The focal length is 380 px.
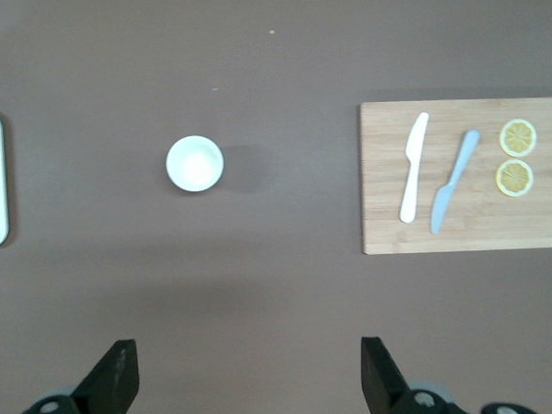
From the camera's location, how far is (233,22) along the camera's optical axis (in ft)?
1.950

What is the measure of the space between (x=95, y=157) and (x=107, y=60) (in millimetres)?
154

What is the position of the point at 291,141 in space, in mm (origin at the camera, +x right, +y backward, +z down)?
(25, -602, -103)

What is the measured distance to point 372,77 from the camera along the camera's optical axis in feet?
1.970

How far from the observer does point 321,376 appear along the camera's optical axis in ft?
2.012

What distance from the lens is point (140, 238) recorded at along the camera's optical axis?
0.602 meters

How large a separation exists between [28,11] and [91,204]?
0.318 m

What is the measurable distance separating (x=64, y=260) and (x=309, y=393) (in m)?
0.449

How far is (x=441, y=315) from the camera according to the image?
2.013 feet

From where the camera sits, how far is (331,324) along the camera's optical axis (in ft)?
2.005

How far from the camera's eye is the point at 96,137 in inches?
23.46

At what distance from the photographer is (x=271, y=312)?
60.9 centimetres

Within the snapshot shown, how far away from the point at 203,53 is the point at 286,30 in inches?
5.36

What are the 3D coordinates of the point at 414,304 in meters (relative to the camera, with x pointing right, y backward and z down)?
(0.223, -0.612, 0.158)

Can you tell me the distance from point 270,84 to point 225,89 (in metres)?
0.070

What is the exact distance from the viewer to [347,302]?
61.1 centimetres

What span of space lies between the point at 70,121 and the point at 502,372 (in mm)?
807

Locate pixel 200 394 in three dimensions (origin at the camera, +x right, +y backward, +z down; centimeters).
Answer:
(-12.2, -61.0, 30.4)
